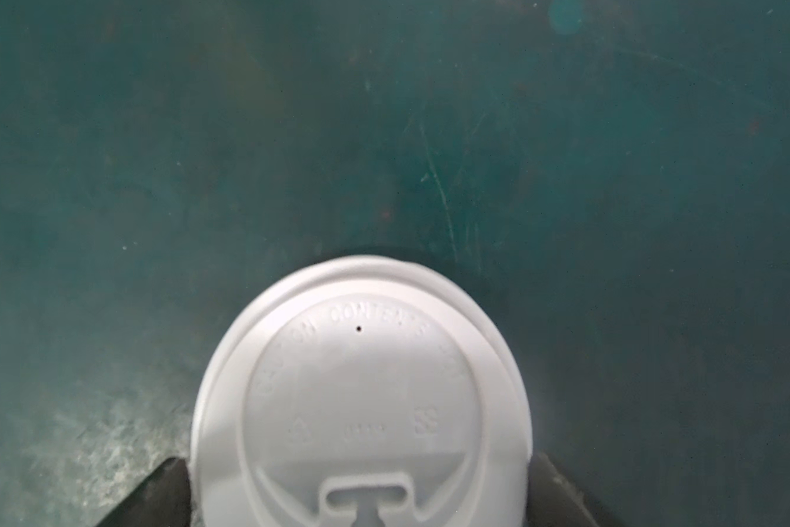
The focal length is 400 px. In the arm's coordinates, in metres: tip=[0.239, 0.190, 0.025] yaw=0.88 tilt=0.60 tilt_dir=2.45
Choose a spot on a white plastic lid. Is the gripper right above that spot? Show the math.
White plastic lid: pixel (362, 400)
Spot straight below the gripper: (346, 480)
Error right in the image ≈ 0.004 m
Error up in the image ≈ 0.019 m
Image right, in the arm's axes = (cos(yaw), sin(yaw)) = (cos(0.88), sin(0.88)) = (0.637, 0.771)
Image up, in the arm's axes = (-sin(yaw), cos(yaw)) = (-0.771, 0.637)
Move = error right × image right + error up × image up = 0.004 × (0.637, 0.771) + 0.019 × (-0.771, 0.637) = (-0.012, 0.015) m
Target = tip + move = (0.239, 0.190) + (-0.012, 0.015) = (0.227, 0.205) m
Distance to move = √((-0.012)² + 0.015²) = 0.019 m
Lined up (within 0.02 m)? 0.019 < 0.02, so yes
